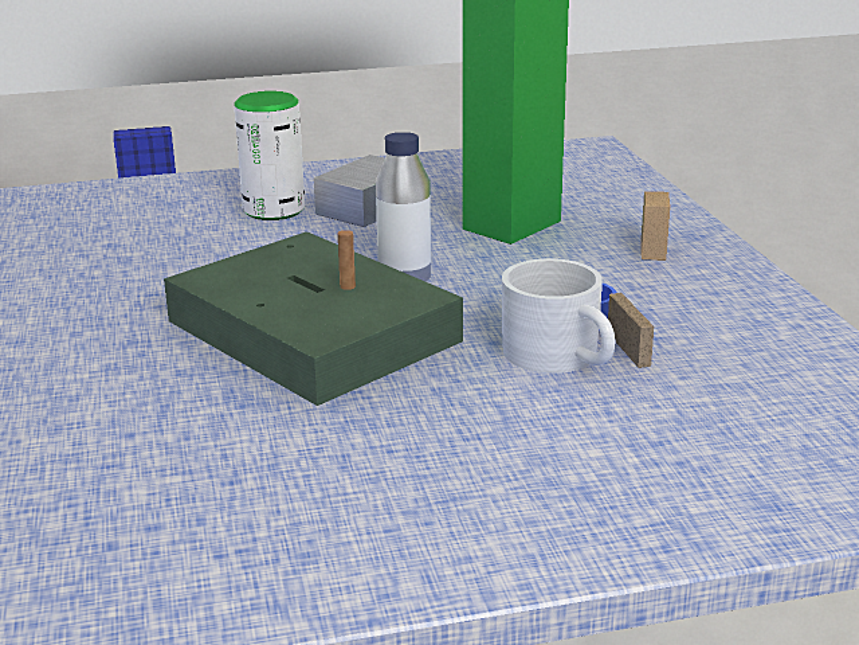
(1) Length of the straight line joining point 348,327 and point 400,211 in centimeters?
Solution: 17.6
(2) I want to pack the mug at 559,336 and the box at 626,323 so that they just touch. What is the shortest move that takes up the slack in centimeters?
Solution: 1.8
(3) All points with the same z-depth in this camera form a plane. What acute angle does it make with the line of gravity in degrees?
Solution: 26
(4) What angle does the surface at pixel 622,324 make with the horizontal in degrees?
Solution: 90
